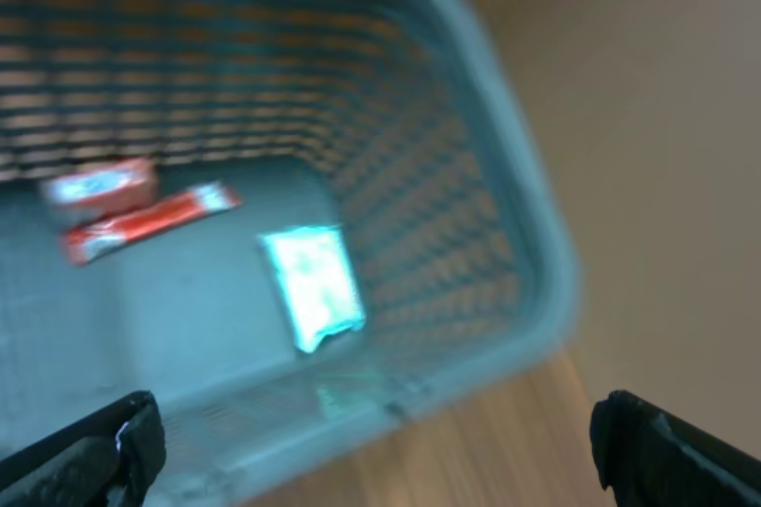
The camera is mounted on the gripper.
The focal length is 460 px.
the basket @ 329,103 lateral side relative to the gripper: Left.
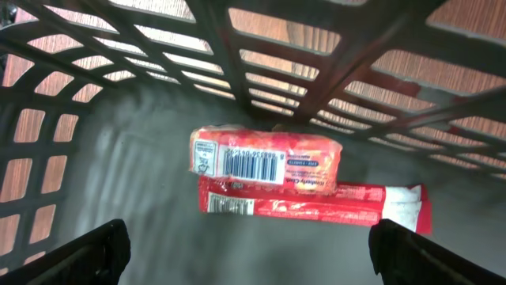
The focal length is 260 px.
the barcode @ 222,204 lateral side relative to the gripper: Left.
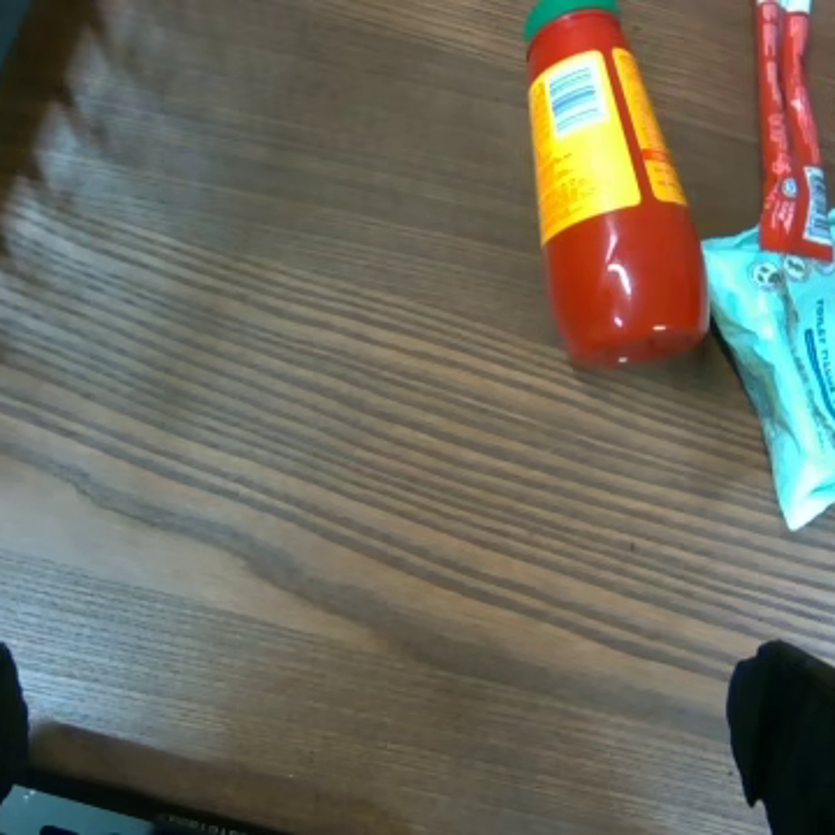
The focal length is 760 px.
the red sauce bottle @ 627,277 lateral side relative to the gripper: Right.
